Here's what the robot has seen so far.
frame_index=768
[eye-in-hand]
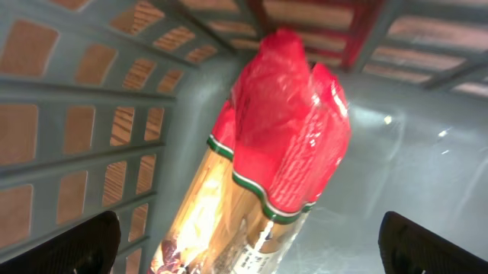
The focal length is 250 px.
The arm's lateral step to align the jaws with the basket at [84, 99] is 70 millimetres to the left.
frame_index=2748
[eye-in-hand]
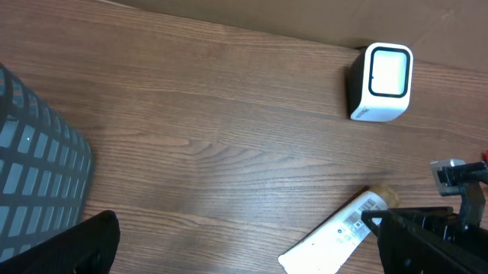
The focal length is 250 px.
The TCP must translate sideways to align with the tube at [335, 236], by 143 millimetres to the right.
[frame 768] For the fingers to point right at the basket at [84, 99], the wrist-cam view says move up.
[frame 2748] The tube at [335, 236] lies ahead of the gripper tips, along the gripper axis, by 209 millimetres.
